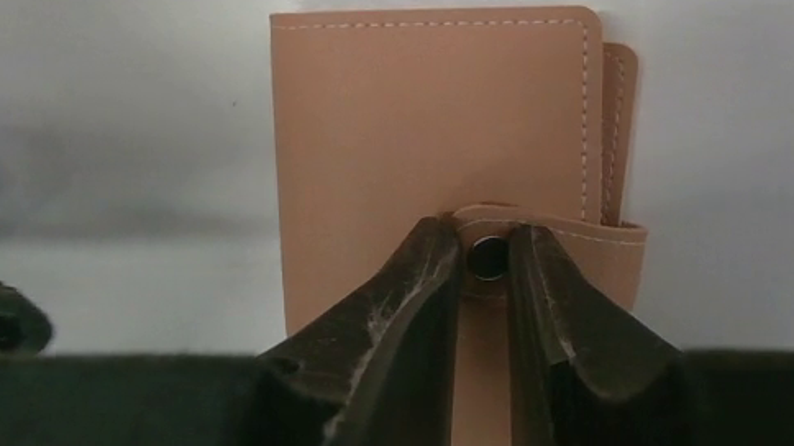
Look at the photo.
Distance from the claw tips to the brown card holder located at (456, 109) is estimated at 29 mm.
